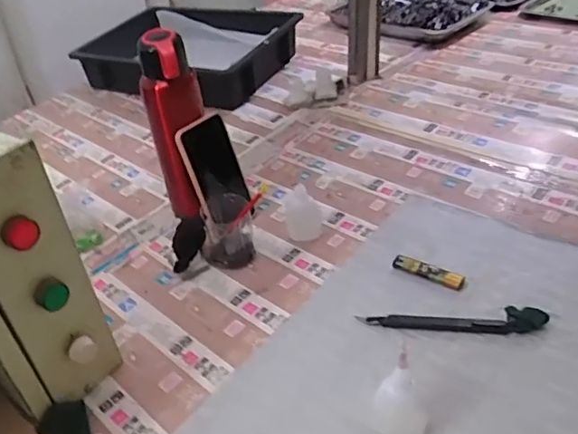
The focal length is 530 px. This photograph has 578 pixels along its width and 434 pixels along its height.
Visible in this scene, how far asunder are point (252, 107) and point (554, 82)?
1.788 feet

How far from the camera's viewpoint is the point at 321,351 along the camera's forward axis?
0.571 metres

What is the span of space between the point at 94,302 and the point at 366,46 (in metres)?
0.727

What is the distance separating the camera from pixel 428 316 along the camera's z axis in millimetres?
588

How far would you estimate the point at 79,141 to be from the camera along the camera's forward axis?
38.80 inches

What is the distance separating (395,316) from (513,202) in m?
0.259

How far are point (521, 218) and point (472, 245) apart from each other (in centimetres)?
8.3

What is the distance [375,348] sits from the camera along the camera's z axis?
1.865ft

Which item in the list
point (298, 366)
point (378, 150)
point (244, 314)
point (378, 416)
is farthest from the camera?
point (378, 150)

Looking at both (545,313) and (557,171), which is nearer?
(545,313)

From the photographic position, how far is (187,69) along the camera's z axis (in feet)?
2.173

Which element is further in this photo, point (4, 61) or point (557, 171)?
point (4, 61)

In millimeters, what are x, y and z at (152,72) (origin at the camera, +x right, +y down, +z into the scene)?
(-168, -177, 636)

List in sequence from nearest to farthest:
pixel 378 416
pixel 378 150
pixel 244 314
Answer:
pixel 378 416 → pixel 244 314 → pixel 378 150

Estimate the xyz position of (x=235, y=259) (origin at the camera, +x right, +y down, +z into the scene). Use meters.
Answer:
(-0.069, 0.055, 0.677)

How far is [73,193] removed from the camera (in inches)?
33.35

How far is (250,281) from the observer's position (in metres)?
0.659

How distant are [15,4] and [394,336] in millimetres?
1933

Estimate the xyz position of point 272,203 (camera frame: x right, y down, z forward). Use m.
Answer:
(-0.025, -0.020, 0.780)

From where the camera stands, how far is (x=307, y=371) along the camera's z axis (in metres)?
0.546

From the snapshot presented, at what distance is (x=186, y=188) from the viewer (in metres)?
0.715

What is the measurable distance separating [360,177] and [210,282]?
293mm

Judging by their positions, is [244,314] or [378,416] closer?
[378,416]
